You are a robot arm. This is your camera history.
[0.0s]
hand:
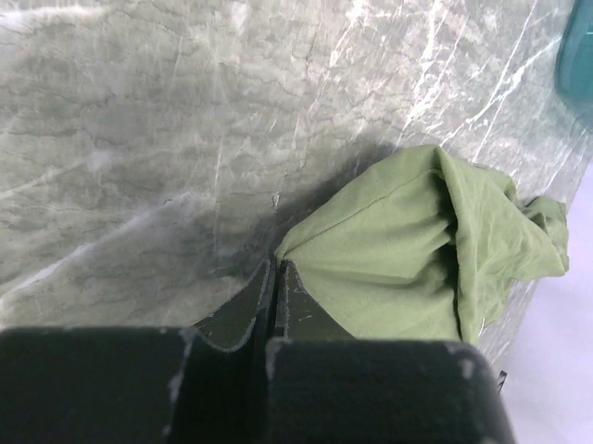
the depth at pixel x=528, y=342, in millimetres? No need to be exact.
about 635 millimetres
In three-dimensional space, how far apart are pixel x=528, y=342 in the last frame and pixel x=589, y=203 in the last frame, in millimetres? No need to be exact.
about 258 millimetres
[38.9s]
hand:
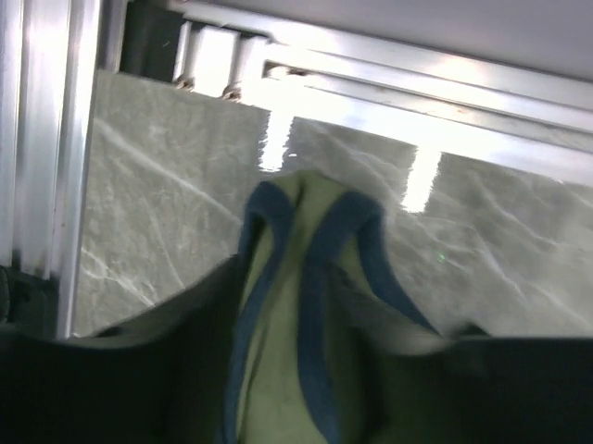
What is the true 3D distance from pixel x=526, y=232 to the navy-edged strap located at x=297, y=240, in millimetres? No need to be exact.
about 113 millimetres
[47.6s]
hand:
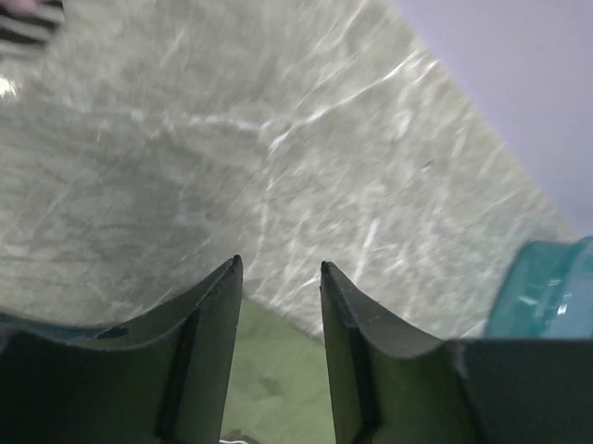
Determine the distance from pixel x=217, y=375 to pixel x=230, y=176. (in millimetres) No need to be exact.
about 177 millimetres
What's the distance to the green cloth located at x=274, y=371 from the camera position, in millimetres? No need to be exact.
about 330 millimetres
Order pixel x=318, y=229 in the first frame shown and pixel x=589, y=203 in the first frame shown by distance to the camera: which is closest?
pixel x=318, y=229 in the first frame shown
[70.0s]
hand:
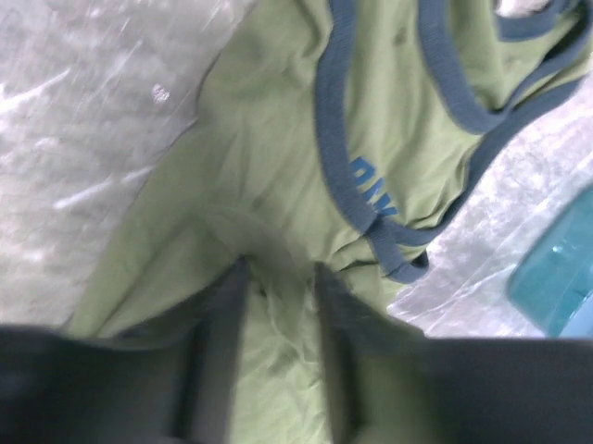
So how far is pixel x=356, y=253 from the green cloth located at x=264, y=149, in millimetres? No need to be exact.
about 99 millimetres
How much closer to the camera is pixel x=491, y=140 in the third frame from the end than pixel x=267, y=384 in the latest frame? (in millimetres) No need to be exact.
53 millimetres
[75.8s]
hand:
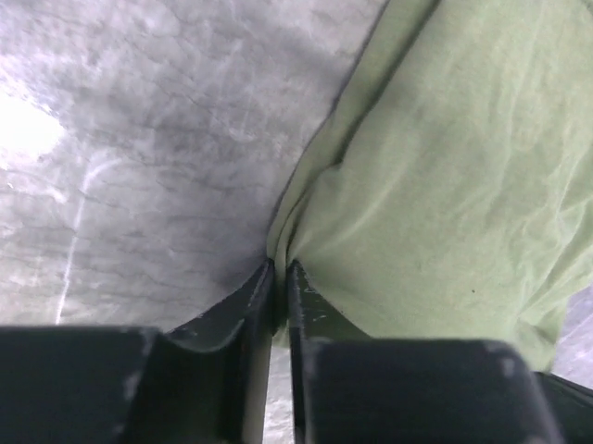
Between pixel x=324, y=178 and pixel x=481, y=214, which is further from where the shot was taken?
pixel x=481, y=214
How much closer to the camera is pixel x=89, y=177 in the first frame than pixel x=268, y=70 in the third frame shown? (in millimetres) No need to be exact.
133 millimetres
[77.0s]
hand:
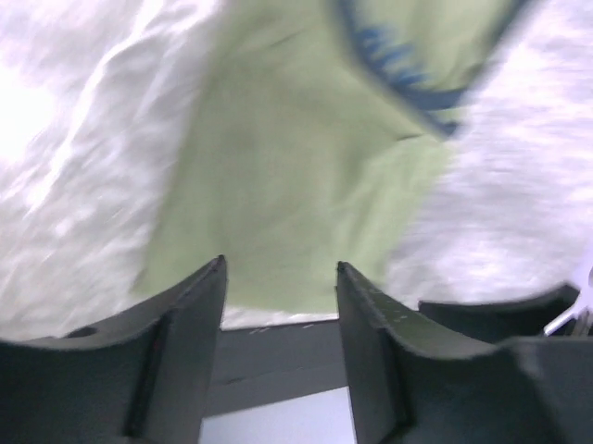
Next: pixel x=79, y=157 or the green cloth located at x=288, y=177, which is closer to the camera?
pixel x=79, y=157
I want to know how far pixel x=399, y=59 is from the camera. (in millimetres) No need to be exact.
about 286 millimetres
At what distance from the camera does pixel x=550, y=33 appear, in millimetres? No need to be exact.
about 343 millimetres
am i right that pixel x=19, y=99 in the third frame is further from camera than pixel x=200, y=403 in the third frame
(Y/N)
Y
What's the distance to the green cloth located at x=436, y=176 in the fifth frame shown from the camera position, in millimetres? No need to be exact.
about 153 millimetres
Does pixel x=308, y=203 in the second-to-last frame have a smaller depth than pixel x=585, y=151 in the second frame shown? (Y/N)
Y
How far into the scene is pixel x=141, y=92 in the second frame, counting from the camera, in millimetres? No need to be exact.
about 204 millimetres
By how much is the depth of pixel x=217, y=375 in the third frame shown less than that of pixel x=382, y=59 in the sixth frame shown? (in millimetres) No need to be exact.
175 millimetres
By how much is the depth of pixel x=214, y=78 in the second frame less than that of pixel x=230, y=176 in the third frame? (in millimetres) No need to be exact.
61 millimetres
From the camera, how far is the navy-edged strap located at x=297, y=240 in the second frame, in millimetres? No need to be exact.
about 170 millimetres
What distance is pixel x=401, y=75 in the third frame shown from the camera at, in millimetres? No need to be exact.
about 333 millimetres
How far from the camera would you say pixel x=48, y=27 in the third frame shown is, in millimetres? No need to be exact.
about 183 millimetres
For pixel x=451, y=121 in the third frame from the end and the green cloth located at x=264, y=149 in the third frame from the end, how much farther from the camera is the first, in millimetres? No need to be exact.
about 45 millimetres
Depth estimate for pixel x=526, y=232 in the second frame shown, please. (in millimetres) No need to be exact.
about 177 millimetres
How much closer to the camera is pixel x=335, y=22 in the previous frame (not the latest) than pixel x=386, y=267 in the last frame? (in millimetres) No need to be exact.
291 millimetres
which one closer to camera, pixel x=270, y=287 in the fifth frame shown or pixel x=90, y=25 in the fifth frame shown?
pixel x=90, y=25 in the fifth frame shown
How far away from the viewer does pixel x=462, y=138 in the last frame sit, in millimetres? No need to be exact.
about 361 millimetres
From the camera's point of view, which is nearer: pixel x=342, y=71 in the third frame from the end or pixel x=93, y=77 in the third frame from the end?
pixel x=93, y=77 in the third frame from the end
